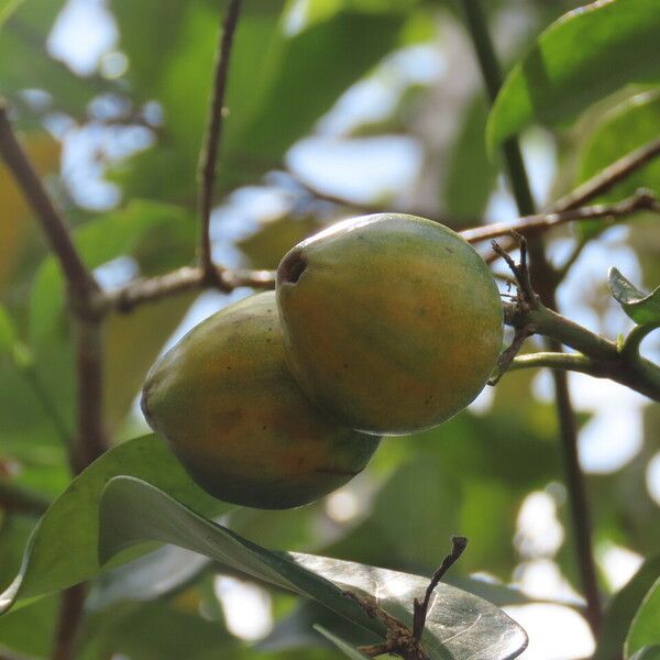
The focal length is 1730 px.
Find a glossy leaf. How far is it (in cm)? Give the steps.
Position in the image: (307, 573)
Edge pixels: (102, 504), (525, 642)
Size in the image = sqrt((525 - 102)**2 + (642 - 504)**2) = 445 px
Real size ~ 8.0 cm
Depth = focal length * real size / size in the image = 1730 * 8.0 / 445 = 31.1 cm
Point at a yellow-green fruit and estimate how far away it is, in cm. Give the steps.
Position in the image: (248, 415)
Edge pixels: (179, 342), (325, 494)
Size in the image = sqrt((325 - 179)**2 + (494 - 342)**2) = 211 px
Real size ~ 3.9 cm
Depth = focal length * real size / size in the image = 1730 * 3.9 / 211 = 32.0 cm
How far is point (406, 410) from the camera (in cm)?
30.5
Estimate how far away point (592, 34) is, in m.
0.393
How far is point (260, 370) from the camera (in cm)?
31.9
